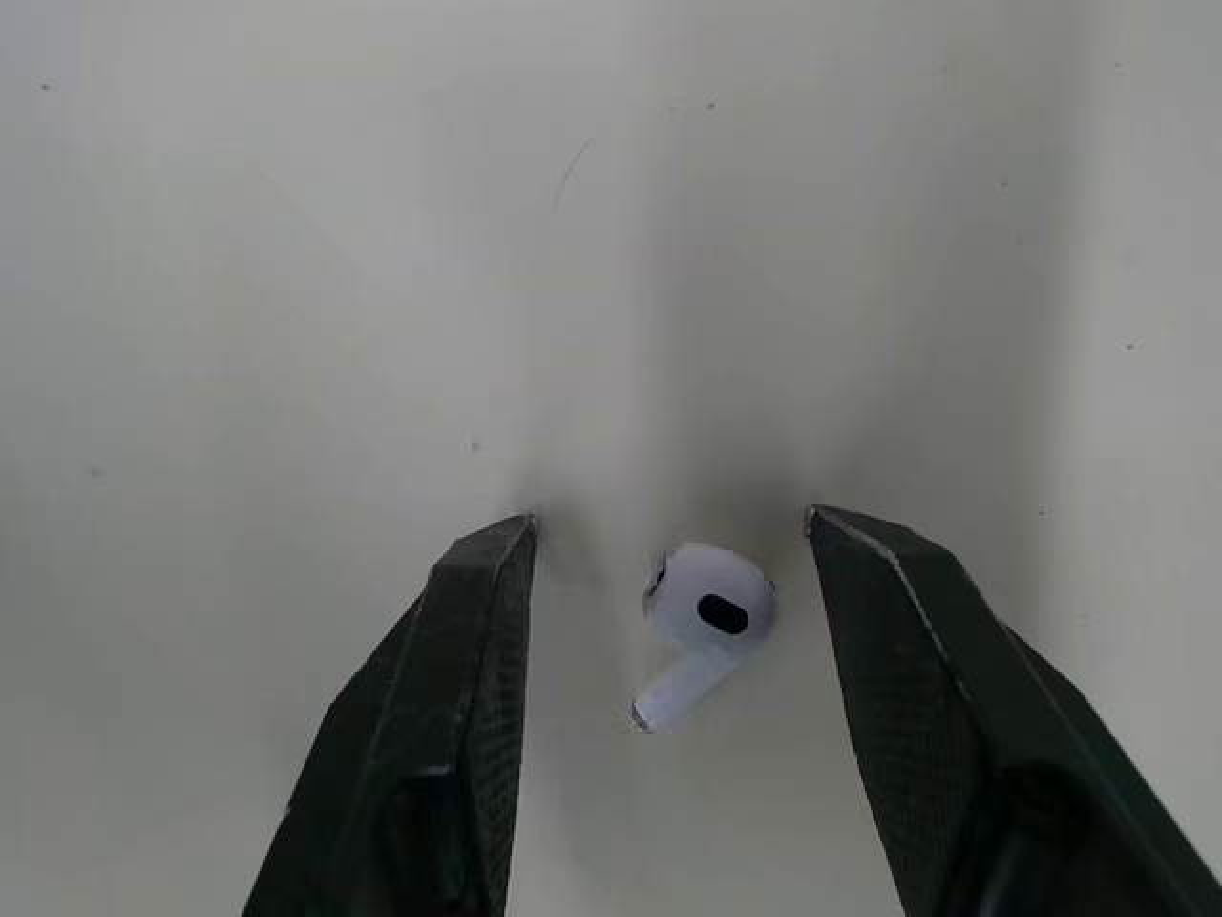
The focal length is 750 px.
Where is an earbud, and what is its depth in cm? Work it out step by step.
Position in the image: (711, 600)
Endpoints: (645, 594), (726, 675)
Apparent size = sqrt((726 - 645)^2 + (675 - 594)^2) = 115 px
Actual size ≈ 1.6 cm
Distance = focal length * actual size / apparent size = 750 * 1.6 / 115 = 10.4 cm
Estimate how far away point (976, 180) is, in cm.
9.2
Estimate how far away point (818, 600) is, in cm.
10.3
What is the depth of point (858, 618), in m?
0.08
